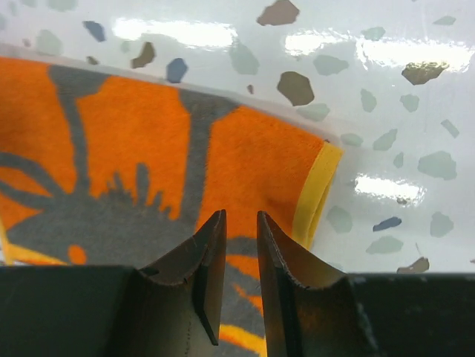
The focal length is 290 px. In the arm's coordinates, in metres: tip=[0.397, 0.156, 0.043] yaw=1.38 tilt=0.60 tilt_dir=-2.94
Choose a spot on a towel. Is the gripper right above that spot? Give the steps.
Towel: pixel (133, 141)
Going straight down, the gripper lands at: (253, 198)
Offset right in the picture ~ -0.079 m
Offset up in the picture ~ 0.030 m
Picture right, in the arm's axes = (cos(yaw), sin(yaw)) = (cos(1.38), sin(1.38)) = (0.190, 0.982)
Picture up, in the arm's axes = (-sin(yaw), cos(yaw)) = (-0.982, 0.190)
Move = offset right * picture right + offset up * picture up = -0.079 * (0.190, 0.982) + 0.030 * (-0.982, 0.190) = (-0.044, -0.072) m
Goal = tip + move = (0.397, 0.156) + (-0.044, -0.072) = (0.353, 0.084) m
Length of the move = sqrt((-0.044)**2 + (-0.072)**2) = 0.084 m
Lined up (within 0.02 m)? 0.084 >= 0.02, so no
